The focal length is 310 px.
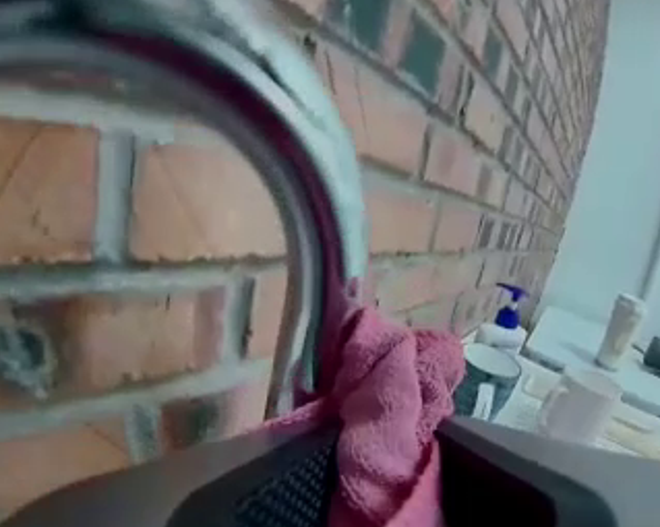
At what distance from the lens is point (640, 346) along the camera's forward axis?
0.732 metres

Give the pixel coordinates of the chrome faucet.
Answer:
(23,7)

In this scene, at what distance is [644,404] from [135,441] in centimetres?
83.0

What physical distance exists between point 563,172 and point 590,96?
369 mm

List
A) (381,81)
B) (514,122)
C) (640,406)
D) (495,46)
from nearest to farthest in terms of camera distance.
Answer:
(381,81), (495,46), (514,122), (640,406)

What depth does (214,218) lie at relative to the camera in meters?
0.136

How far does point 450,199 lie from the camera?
0.280 metres

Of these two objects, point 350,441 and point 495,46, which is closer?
point 350,441

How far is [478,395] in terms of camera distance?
0.939 ft

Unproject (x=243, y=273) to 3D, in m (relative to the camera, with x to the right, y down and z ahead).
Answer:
(-0.044, 0.005, 0.156)

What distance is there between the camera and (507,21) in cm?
24.8

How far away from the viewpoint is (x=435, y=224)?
0.903 ft

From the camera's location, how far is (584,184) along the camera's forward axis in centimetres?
94.3

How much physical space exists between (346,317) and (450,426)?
0.047m

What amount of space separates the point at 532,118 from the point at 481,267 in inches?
9.48

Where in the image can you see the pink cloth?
(379, 420)

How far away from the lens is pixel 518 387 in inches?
16.17

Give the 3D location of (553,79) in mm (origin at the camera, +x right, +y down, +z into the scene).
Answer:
(372, -324, 410)

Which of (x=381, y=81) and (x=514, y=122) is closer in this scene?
(x=381, y=81)
